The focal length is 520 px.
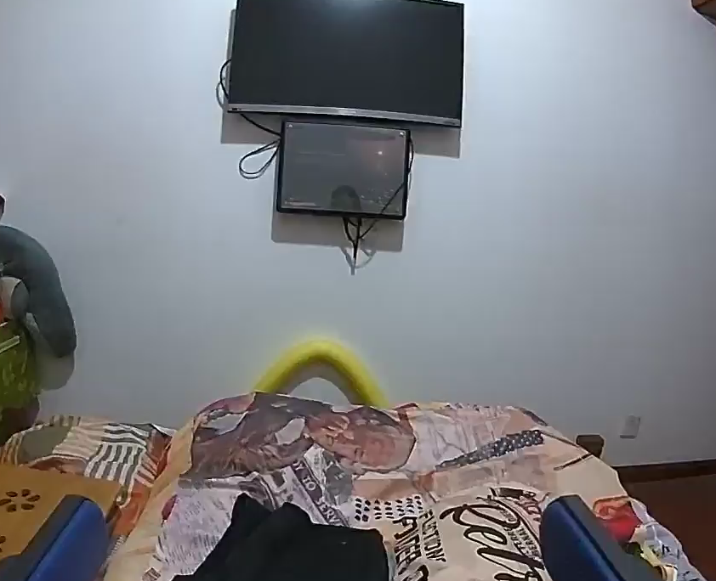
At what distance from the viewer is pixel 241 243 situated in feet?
5.45

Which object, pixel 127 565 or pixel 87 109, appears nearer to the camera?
pixel 127 565

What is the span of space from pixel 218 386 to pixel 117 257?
0.56 metres

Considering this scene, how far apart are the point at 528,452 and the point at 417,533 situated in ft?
0.91

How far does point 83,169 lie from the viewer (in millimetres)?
1575

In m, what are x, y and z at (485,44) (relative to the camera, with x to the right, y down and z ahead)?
(0.448, -0.860, 1.640)

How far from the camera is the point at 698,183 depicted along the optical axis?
5.847ft

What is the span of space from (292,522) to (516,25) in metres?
1.73

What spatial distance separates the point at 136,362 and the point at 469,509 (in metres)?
1.34

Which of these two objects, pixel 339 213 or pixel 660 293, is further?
pixel 660 293

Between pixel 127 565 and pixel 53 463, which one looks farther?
pixel 53 463

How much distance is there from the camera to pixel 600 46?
167.4 cm

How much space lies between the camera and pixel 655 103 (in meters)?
1.72

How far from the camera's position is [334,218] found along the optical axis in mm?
1677

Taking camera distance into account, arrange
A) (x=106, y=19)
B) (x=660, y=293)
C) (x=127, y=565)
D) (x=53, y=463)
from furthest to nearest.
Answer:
(x=660, y=293), (x=106, y=19), (x=53, y=463), (x=127, y=565)

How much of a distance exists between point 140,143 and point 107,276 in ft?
1.51

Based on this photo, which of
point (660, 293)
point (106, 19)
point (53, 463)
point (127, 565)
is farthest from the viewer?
point (660, 293)

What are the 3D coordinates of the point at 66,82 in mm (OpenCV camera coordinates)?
(-994, -762, 1529)

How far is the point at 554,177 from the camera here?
1724 mm

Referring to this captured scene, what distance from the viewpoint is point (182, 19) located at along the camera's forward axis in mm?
1544

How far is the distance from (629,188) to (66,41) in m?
2.10

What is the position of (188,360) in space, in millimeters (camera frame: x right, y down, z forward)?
(-570, 230, 1688)

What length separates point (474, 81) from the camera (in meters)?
1.66
